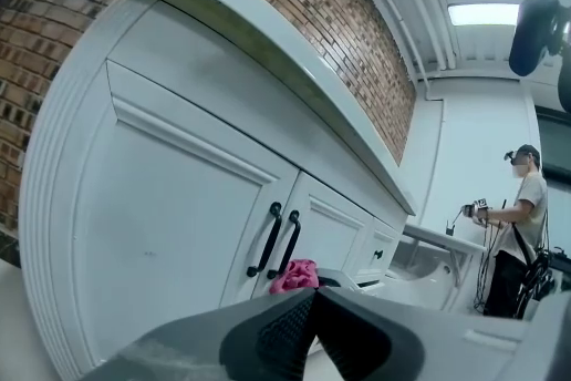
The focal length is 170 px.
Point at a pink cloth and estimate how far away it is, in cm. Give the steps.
Pixel: (299, 276)
Edge pixels: (277, 278), (315, 271)
Size in the image = sqrt((315 - 277)**2 + (278 - 271)**2) = 39 px
True size ~ 6.7 cm
Depth = focal length * true size / size in the image = 170 * 6.7 / 39 = 29.2 cm
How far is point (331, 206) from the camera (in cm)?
32.9
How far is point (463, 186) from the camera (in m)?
1.254
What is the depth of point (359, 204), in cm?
39.6
